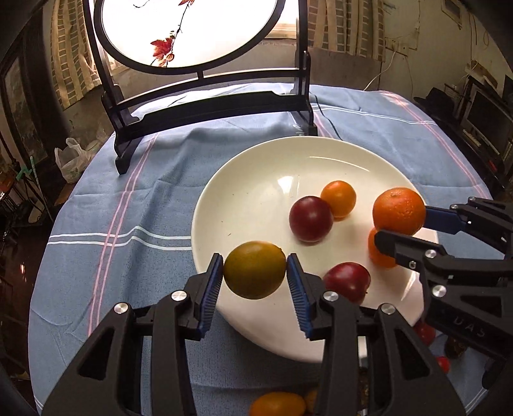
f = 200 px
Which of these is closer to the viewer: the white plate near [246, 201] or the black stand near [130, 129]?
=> The white plate.
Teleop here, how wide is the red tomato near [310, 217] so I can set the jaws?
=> 0.039 m.
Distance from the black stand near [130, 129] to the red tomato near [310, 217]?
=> 0.357 m.
